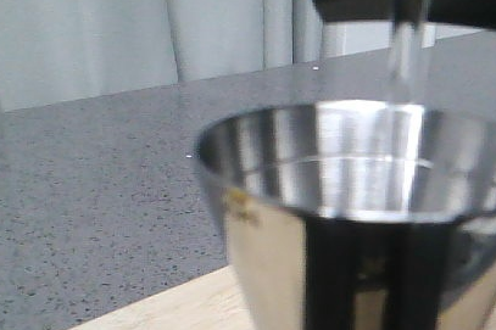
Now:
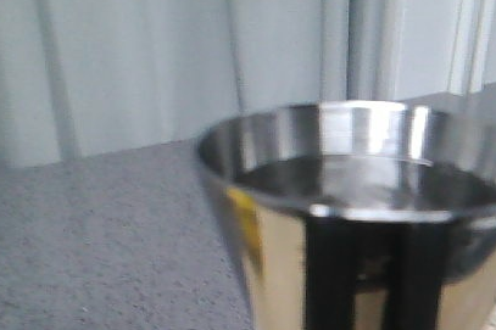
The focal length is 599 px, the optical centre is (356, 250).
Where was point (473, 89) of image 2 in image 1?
[425, 44]
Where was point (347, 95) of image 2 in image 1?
[293, 54]
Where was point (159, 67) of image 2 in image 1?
[82, 16]
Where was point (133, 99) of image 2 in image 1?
[57, 50]
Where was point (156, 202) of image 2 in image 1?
[79, 157]
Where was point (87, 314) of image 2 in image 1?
out of view
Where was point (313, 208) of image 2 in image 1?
moved
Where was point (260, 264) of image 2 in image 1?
moved
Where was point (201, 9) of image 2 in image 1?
out of view
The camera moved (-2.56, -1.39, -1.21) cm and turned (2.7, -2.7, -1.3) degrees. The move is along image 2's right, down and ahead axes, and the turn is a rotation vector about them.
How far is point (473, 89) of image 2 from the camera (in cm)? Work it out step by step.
In image 1: (425, 44)
Lens distortion: small
With the camera's turn undone = (425, 44) rotated by (-2.7, 2.7, 1.3) degrees = (457, 76)
Disparity in x = 457 − 473 = -16 px
Pixels from centre = 457 − 356 = 101 px
Depth = (focal length × move right − pixels from centre × move ahead) / disparity = (599 × (-2.56) − 101 × (-1.21)) / (-16) = (-1533.44 − (-122.21)) / (-16) = -1411.23 / (-16) = 88.2 cm
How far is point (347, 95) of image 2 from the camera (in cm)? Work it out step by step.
In image 1: (293, 54)
Lens distortion: small
With the camera's turn undone = (293, 54) rotated by (-2.7, 2.7, 1.3) degrees = (326, 84)
Disparity in x = 326 − 347 = -21 px
Pixels from centre = 326 − 356 = -30 px
Depth = (focal length × move right − pixels from centre × move ahead) / disparity = (599 × (-2.56) − (-30) × (-1.21)) / (-21) = (-1533.44 − 36.3) / (-21) = -1569.74 / (-21) = 74.7 cm
